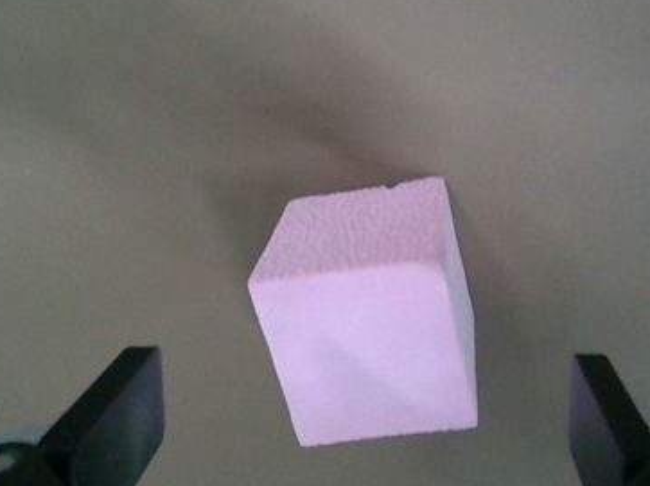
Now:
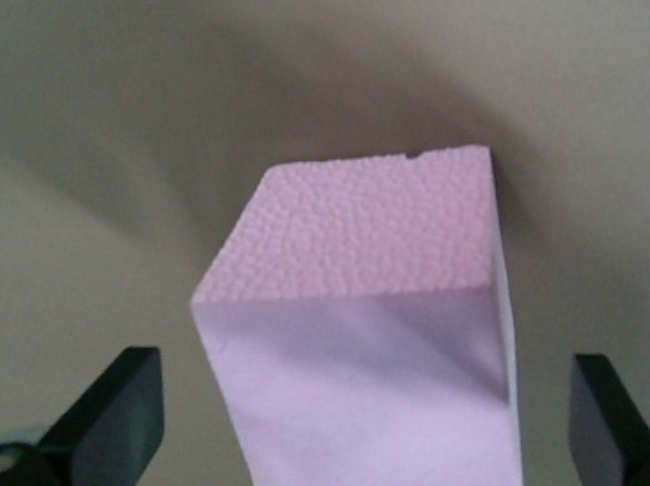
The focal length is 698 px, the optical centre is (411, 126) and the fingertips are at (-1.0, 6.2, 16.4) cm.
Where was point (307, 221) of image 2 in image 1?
[320, 231]
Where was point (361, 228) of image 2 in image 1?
[357, 233]
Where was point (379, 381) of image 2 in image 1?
[374, 331]
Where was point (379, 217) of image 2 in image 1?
[368, 225]
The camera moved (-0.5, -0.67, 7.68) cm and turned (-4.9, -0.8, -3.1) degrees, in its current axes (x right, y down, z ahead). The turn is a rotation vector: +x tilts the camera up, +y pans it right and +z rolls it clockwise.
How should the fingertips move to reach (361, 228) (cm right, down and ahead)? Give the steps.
Match in image 1: (357, 233)
Lens distortion: small
With the camera's turn undone = (357, 233) rotated by (4.9, 0.8, 3.1) degrees = (363, 170)
Parallax in y = 170 - 228 = -58 px
Pixels from centre = 170 - 126 = 44 px
Depth = (focal length × move down - pixels from centre × move ahead) / parallax = (698 × (-0.67) - 44 × 7.68) / (-58) = (-467.66 - 337.92) / (-58) = -805.58 / (-58) = 13.9 cm
Right of the camera = (x - centre x) × depth / focal length = (361 - 411) × 13.9 / 698 = -1.0 cm
Down from the camera = (y - centre y) × depth / focal length = (228 - 126) × 13.9 / 698 = 2.0 cm
From the fingertips = (right, down, depth) - fingertips = (-1.0, 2.0, 13.9) - (-1.0, 6.2, 16.4) = (0.0, -4.2, -2.5) cm
Would closing now pinch that exact spot? no
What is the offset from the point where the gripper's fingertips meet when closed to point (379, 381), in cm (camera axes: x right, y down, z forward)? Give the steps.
Match in image 1: (374, 331)
Lens distortion: small
With the camera's turn undone = (374, 331) rotated by (4.9, 0.8, 3.1) degrees = (375, 266)
Parallax in y = 266 - 381 = -115 px
Pixels from centre = 266 - 126 = 140 px
Depth = (focal length × move down - pixels from centre × move ahead) / parallax = (698 × (-0.67) - 140 × 7.68) / (-115) = (-467.66 - 1075.2) / (-115) = -1542.86 / (-115) = 13.4 cm
Right of the camera = (x - centre x) × depth / focal length = (379 - 411) × 13.4 / 698 = -0.6 cm
Down from the camera = (y - centre y) × depth / focal length = (381 - 126) × 13.4 / 698 = 4.9 cm
From the fingertips = (right, down, depth) - fingertips = (-0.6, 4.9, 13.4) - (-1.0, 6.2, 16.4) = (0.4, -1.3, -3.0) cm
Would closing now pinch that exact spot? maybe
